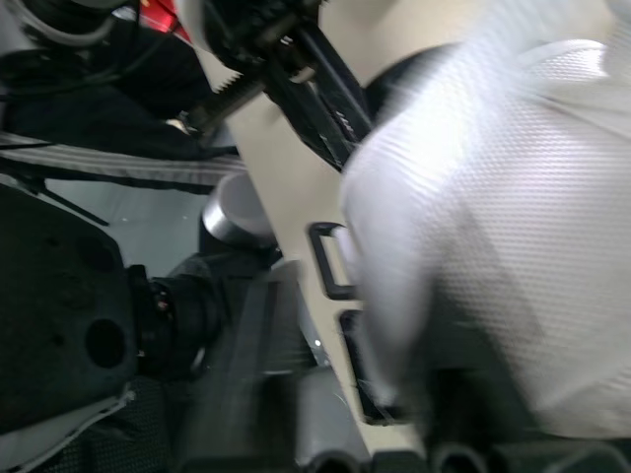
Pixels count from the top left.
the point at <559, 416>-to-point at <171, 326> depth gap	8.6 inches
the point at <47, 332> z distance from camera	8.0 inches
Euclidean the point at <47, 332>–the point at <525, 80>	9.5 inches
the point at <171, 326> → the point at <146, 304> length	1.1 inches
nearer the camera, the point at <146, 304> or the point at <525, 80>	The point at <525, 80>
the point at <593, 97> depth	3.8 inches
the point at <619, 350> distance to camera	3.2 inches
